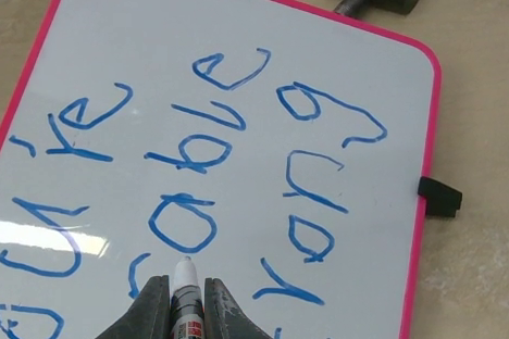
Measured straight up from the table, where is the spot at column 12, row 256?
It's 15.8 cm up.
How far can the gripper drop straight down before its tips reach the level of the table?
The drop is 22.1 cm.
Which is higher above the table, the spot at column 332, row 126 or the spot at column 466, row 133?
The spot at column 332, row 126 is higher.
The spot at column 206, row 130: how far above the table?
Its height is 11.2 cm.
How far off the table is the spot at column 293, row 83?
Its height is 8.7 cm.
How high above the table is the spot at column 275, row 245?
It's 7.8 cm up.
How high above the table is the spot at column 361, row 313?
Its height is 4.4 cm.
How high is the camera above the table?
It's 35.4 cm up.
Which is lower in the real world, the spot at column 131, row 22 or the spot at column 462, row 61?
The spot at column 462, row 61 is lower.
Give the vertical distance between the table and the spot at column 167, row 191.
It's 11.8 cm up.
